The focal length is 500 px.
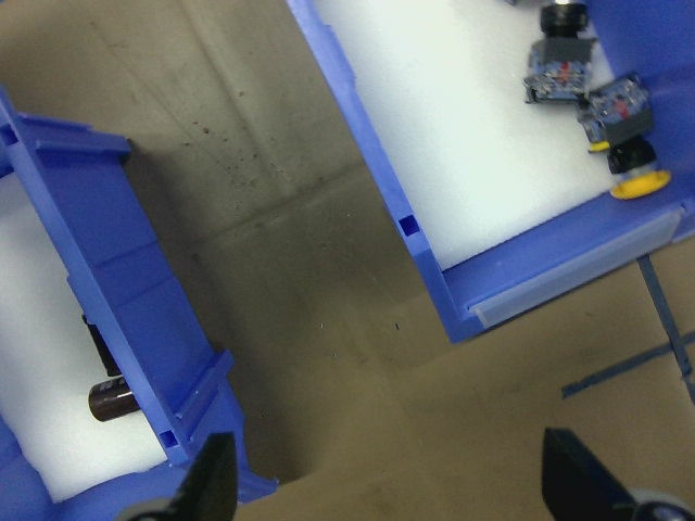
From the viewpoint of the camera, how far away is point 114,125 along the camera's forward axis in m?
0.377

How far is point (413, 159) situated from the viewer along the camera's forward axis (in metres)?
0.361

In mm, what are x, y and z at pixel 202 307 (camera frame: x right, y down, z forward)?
(-120, 39, 403)

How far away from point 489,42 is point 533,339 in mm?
228

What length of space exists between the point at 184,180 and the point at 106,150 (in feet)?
0.208

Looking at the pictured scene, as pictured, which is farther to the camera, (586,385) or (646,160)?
(586,385)

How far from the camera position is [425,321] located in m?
0.408

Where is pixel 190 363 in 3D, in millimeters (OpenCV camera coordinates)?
(-112, 72, 348)

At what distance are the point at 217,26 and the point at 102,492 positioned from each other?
1.235 feet

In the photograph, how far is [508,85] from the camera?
35.2 cm

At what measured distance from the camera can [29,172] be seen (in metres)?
0.249

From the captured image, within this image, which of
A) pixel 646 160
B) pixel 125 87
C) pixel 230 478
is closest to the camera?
pixel 230 478

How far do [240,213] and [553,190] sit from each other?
0.234 meters

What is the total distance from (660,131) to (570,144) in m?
0.057

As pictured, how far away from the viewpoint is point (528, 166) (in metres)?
0.360

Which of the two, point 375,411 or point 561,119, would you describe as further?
point 375,411

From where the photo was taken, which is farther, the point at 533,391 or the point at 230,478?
the point at 533,391

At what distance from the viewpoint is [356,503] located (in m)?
0.439

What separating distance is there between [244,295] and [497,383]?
22.0 cm

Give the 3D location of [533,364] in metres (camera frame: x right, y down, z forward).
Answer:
(0.149, 0.086, 0.411)

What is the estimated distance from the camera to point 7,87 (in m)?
0.372

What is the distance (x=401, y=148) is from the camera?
1.179ft

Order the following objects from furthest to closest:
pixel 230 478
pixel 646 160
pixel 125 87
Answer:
1. pixel 125 87
2. pixel 646 160
3. pixel 230 478
